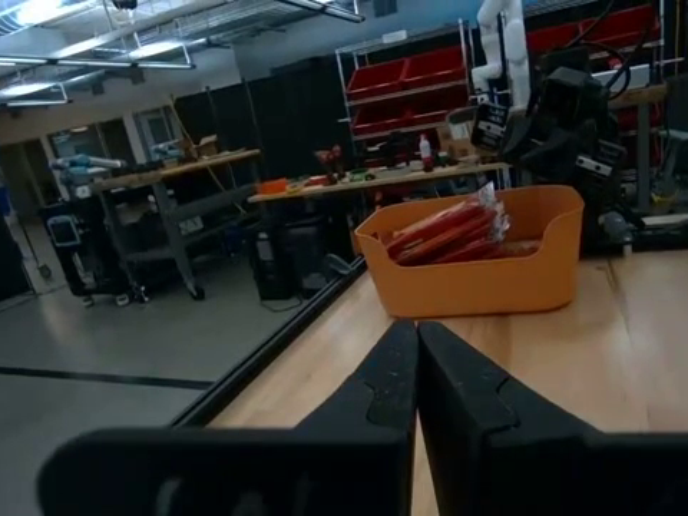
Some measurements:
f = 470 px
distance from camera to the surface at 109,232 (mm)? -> 3719 millimetres.
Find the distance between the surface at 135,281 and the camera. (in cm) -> 378.9 centimetres.
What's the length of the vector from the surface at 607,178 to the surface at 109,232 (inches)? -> 150.9 inches.
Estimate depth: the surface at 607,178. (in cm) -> 52.2 centimetres.
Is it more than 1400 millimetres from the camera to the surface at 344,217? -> Yes.
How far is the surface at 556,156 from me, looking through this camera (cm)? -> 52.2 centimetres.
